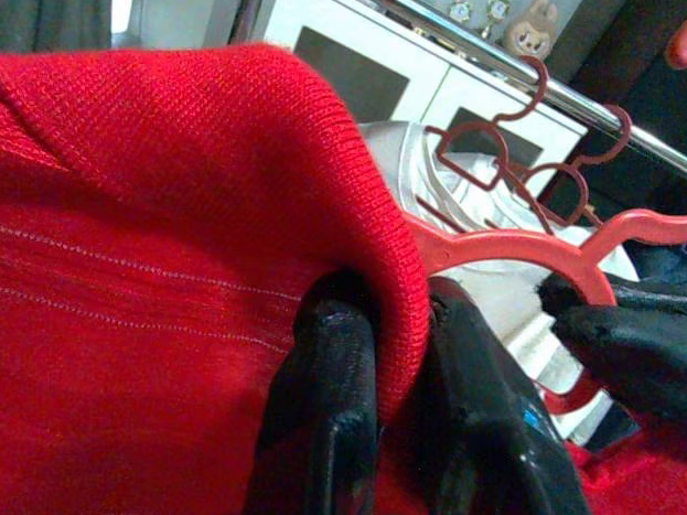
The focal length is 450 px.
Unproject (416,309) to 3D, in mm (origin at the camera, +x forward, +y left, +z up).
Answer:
(67, -11, -8)

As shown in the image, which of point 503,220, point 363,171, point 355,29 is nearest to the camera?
point 363,171

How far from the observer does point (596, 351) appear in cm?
10.9

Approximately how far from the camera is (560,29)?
104.4 centimetres

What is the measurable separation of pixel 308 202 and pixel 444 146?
47.9cm

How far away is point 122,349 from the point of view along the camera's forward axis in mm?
107

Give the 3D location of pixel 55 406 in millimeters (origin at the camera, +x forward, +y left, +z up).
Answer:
(109, 70, -36)

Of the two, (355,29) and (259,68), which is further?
(355,29)

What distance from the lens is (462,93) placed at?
2.917ft

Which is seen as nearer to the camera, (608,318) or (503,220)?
(608,318)

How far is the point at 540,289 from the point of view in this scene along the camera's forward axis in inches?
4.89

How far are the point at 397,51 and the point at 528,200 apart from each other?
19.76 inches

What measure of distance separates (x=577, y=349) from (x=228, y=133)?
0.319 feet

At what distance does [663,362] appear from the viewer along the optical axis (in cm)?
10.7

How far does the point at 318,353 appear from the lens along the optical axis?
2.43 inches

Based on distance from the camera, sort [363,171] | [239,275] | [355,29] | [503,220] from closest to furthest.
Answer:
[363,171] < [239,275] < [503,220] < [355,29]

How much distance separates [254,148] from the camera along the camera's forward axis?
7.0cm

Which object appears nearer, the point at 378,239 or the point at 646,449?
the point at 378,239

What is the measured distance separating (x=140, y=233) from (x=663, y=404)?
131 millimetres

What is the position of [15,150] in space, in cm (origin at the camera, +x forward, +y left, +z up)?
(7.4, 5.4, 1.8)

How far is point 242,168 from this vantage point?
0.07 meters

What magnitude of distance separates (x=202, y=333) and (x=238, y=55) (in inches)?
2.57
